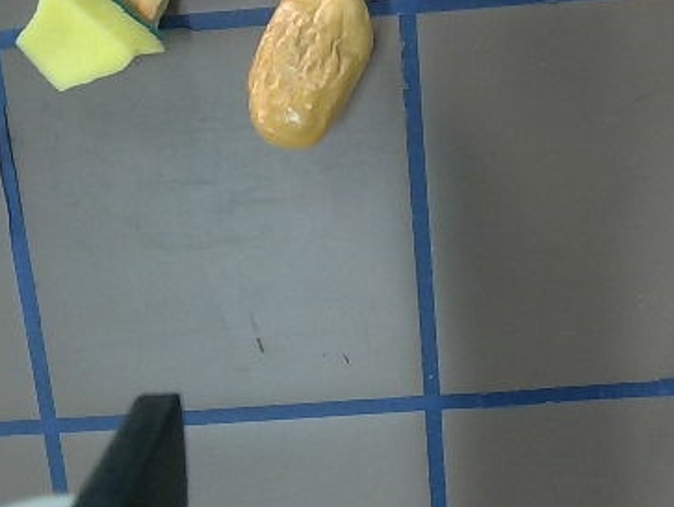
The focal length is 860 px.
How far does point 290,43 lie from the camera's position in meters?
0.427

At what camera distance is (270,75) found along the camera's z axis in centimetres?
43.3

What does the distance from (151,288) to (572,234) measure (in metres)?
0.248

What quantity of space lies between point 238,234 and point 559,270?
187 mm

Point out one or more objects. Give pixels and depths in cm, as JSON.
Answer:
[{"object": "yellow wedge sponge", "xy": [88, 30], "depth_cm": 43.9}]

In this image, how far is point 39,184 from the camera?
1.661 feet

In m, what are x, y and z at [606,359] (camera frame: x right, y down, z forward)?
(0.157, 0.062, 0.498)

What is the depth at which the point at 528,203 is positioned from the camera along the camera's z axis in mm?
486

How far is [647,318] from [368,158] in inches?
7.32

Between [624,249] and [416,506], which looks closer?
[624,249]

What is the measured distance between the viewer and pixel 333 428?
51.9 cm

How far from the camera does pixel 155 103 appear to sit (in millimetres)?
492

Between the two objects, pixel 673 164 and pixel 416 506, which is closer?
pixel 673 164

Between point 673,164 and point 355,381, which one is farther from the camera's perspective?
point 355,381

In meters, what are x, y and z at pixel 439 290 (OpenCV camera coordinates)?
(0.060, 0.022, 0.500)

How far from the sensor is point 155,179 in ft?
1.643

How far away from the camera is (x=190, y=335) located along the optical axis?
1.693 feet

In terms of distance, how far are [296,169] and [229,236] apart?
0.183ft
